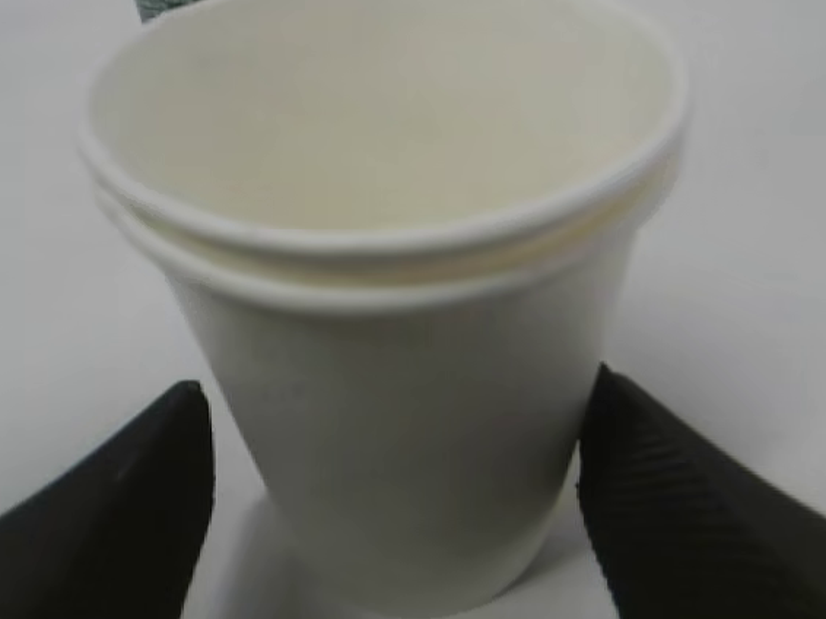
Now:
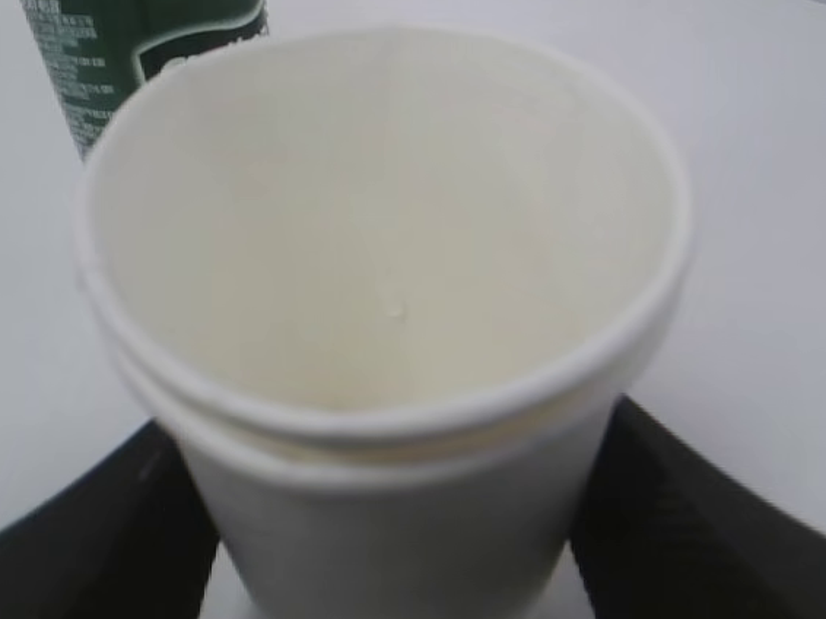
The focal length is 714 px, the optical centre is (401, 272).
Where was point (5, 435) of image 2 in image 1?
[104, 332]
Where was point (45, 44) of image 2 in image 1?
out of view
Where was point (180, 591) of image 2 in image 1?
on the gripper
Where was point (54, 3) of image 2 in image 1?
out of view
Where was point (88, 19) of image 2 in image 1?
out of view
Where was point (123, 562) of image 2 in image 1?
on the gripper
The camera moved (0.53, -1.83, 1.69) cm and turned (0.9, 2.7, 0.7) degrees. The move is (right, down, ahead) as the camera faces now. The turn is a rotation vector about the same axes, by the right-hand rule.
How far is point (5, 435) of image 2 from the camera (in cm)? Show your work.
Same point in image 1: (104, 332)
Lens distortion: small
With the camera's turn undone = (104, 332) rotated by (-0.9, -2.7, -0.7) degrees = (64, 349)
Shift in y = 349 − 435 = -86 px
Pixels from centre = 349 − 272 = 77 px
Depth = (focal length × move down − pixels from centre × move ahead) ÷ shift = (714 × (-1.83) − 77 × 1.69) ÷ (-86) = (-1306.62 − 130.13) ÷ (-86) = -1436.75 ÷ (-86) = 16.7 cm
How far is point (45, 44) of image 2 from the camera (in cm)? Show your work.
Same point in image 1: out of view, so can't triangulate
Depth ≈ 17.2 cm
